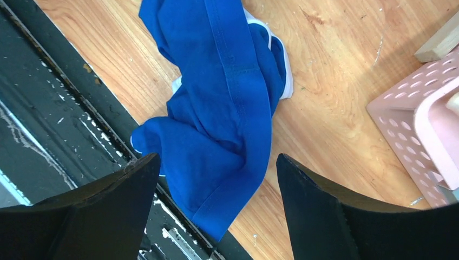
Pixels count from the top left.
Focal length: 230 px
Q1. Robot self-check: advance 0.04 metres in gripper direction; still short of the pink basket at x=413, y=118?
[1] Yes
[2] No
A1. [2]

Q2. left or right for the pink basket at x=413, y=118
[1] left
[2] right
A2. [2]

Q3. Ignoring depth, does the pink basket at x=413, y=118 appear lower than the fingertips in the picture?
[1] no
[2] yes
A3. [1]

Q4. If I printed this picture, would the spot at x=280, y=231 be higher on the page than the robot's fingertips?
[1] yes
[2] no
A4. [2]

